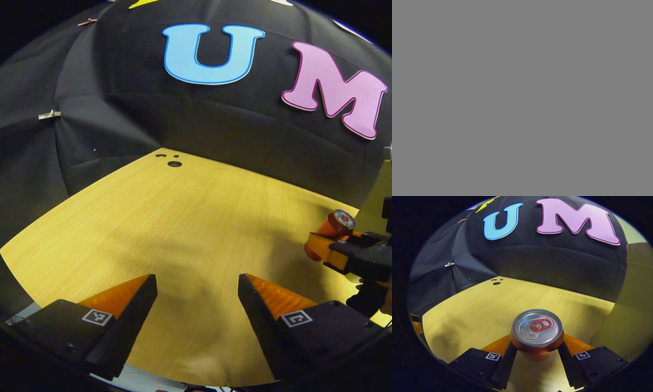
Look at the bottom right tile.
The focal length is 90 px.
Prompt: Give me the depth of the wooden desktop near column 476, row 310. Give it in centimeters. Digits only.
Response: 34.5

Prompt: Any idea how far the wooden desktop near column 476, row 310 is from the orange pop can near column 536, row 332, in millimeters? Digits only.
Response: 346

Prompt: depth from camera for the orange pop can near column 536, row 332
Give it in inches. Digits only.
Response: 3.2

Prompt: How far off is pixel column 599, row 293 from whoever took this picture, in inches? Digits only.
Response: 13.1

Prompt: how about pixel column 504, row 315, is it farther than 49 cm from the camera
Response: No.

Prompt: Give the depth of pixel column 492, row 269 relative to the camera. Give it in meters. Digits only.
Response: 0.713

